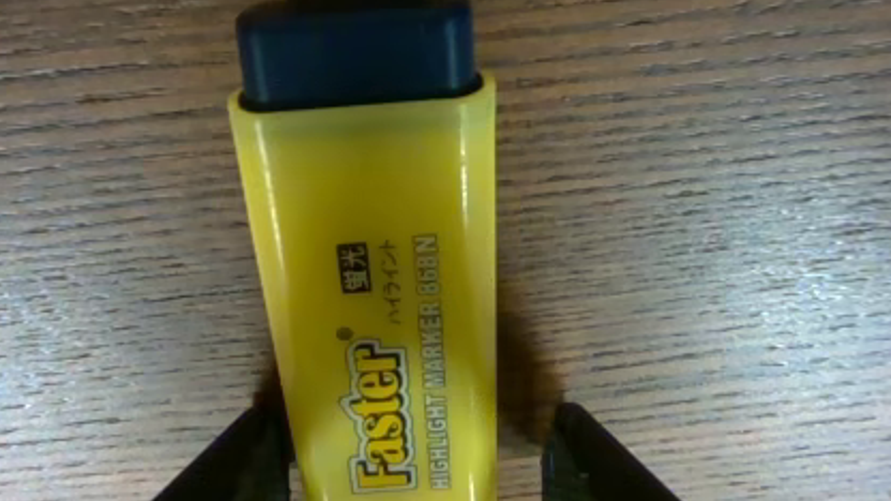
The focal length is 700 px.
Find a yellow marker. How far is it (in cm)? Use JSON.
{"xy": [363, 110], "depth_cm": 6.4}
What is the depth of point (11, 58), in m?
0.073
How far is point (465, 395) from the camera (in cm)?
7.8
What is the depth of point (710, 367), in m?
0.094
